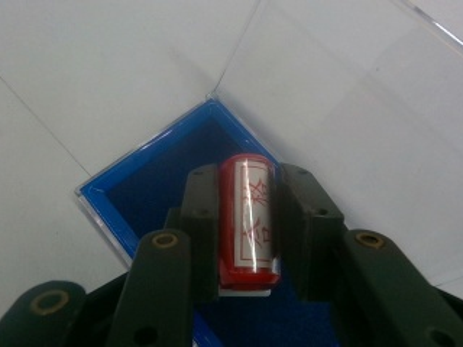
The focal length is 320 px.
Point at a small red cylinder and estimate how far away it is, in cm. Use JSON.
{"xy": [248, 256], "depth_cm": 8.2}
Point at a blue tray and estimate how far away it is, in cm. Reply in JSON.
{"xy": [129, 197], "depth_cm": 14.6}
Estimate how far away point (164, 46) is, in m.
0.198
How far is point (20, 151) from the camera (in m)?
0.165
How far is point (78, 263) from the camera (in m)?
0.148
